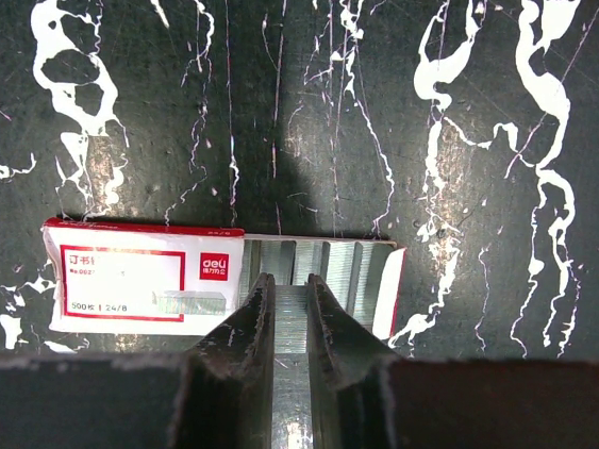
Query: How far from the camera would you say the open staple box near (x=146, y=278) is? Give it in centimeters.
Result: I'd say 15 centimetres.
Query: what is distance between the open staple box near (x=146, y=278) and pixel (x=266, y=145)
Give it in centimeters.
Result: 6 centimetres or so.
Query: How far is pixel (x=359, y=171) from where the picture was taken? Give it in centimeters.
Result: Around 16 centimetres.
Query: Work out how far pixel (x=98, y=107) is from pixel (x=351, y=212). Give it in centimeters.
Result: My estimate is 10 centimetres.
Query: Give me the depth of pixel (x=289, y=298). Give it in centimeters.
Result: It's about 15 centimetres away.
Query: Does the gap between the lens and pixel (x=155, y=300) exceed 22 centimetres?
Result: no
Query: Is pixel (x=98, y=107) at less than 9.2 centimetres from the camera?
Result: no
